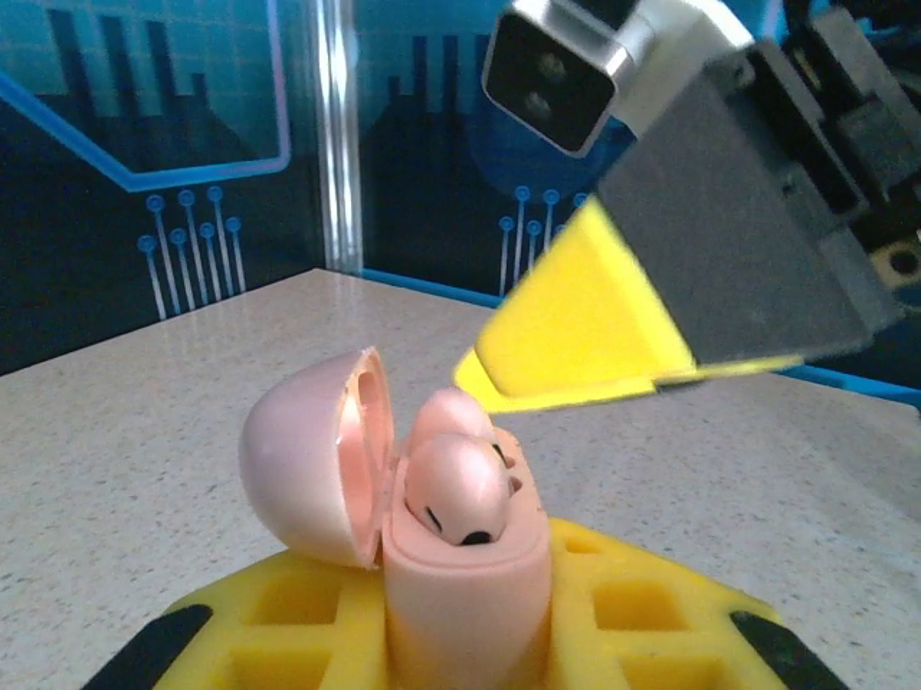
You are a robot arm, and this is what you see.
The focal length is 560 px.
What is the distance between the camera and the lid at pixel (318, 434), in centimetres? 6.0 centimetres.
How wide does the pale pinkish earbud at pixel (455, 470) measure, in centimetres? 1.2 centimetres.
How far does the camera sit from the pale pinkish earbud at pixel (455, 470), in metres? 0.064 metres.
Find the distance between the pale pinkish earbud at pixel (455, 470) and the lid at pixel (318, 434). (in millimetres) 16 millimetres.
